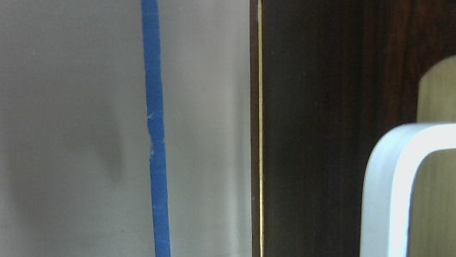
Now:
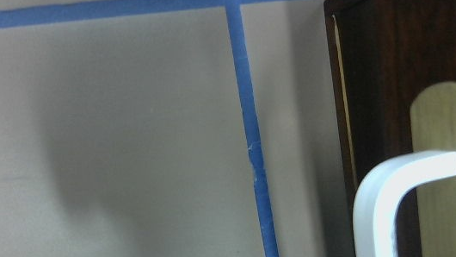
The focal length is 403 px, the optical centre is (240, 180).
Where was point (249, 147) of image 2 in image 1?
[148, 115]
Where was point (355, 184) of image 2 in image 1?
[260, 169]
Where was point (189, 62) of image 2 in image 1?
[88, 4]
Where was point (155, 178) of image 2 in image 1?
[29, 133]
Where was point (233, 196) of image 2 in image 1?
[124, 167]
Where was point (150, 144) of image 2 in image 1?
[27, 91]
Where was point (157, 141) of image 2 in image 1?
[37, 89]
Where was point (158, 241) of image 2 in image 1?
[25, 208]
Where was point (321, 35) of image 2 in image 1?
[244, 8]
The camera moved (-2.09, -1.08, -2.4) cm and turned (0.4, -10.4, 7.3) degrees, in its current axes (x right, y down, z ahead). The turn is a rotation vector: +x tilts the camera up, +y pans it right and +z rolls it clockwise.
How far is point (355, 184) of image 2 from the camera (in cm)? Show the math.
In image 1: (260, 169)
Lens distortion: small
With the camera's turn undone = (260, 169) rotated by (-0.4, 10.4, -7.3) degrees = (333, 164)
Parallax in x = 333 - 355 = -22 px
Pixels from centre = 333 - 240 = 93 px
Depth = (focal length × move right - pixels from centre × move ahead) / parallax = (403 × (-2.09) - 93 × (-2.4)) / (-22) = (-842.27 - (-223.2)) / (-22) = -619.07 / (-22) = 28.1 cm
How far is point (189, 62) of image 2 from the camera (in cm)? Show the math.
In image 1: (88, 4)
Lens distortion: small
With the camera's turn undone = (88, 4) rotated by (-0.4, 10.4, -7.3) degrees = (148, 32)
Parallax in x = 148 - 189 = -41 px
Pixels from centre = 148 - 240 = -92 px
Depth = (focal length × move right - pixels from centre × move ahead) / parallax = (403 × (-2.09) - (-92) × (-2.4)) / (-41) = (-842.27 - 220.8) / (-41) = -1063.07 / (-41) = 25.9 cm
